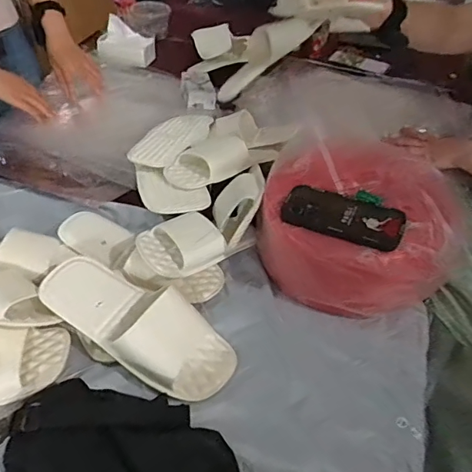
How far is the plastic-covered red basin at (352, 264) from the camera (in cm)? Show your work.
Opposite edges: (258, 228), (462, 228)
Real span parallel to the image plane ≈ 31.5 cm
Span in pixels = 462 − 258 = 204 px
Focal length ≈ 480 px
Distance = focal length × real span / span in pixels = 480 × 31.5 / 204 = 74.1 cm
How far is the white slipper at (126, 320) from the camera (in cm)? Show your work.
Opposite edges: (63, 261), (224, 385)
Real span parallel to the image plane ≈ 26.5 cm
Span in pixels = √((224 − 63)² + (385 − 261)²) = 203 px
Distance = focal length × real span / span in pixels = 480 × 26.5 / 203 = 62.7 cm
